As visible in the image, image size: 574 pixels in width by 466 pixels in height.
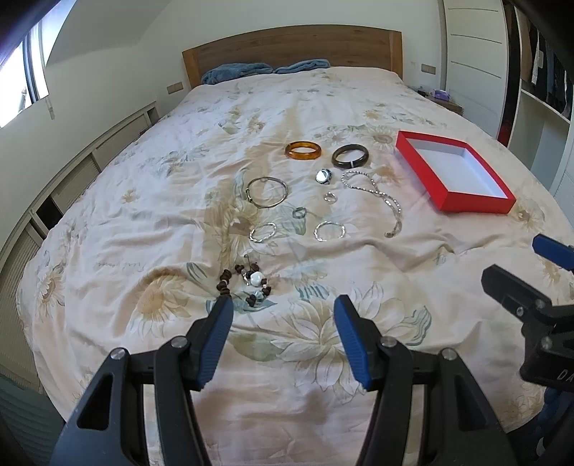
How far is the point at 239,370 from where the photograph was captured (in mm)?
157

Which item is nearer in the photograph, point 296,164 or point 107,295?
point 107,295

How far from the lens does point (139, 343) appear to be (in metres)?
0.154

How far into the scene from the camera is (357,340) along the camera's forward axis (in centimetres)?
7.8

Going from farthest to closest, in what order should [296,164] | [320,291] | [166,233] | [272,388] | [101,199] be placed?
[101,199] > [296,164] > [166,233] > [320,291] > [272,388]

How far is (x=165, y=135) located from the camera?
2.452 ft

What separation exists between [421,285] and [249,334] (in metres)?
0.184

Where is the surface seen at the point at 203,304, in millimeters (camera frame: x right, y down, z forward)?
(-80, 63, 204)

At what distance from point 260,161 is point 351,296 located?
307 millimetres

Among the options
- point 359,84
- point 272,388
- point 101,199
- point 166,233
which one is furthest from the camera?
point 359,84

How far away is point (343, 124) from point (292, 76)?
0.931 meters

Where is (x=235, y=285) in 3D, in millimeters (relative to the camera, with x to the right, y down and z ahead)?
(-55, 51, 245)

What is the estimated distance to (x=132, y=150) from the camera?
2.429 ft

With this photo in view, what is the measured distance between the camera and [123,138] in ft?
4.182

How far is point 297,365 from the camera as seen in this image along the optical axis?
0.159 m

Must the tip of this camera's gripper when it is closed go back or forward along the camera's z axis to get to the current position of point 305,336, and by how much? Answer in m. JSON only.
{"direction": "forward", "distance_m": 0.049}

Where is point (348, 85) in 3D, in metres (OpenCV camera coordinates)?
(0.361, -0.879, 0.972)

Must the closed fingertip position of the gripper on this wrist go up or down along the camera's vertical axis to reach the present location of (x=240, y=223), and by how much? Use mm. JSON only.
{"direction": "up", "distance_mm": 60}

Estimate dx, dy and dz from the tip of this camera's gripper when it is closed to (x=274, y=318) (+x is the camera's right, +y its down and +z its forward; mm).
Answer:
(-8, 35, 59)

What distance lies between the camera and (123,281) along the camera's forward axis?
0.827 ft

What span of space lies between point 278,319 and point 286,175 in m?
0.269

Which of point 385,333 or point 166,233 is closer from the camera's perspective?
point 385,333

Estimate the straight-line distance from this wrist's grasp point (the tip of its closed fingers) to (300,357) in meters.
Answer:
0.067

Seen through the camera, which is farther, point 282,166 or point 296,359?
point 282,166

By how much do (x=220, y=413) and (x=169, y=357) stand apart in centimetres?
10.7

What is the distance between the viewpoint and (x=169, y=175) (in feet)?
1.356

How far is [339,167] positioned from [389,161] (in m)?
0.104
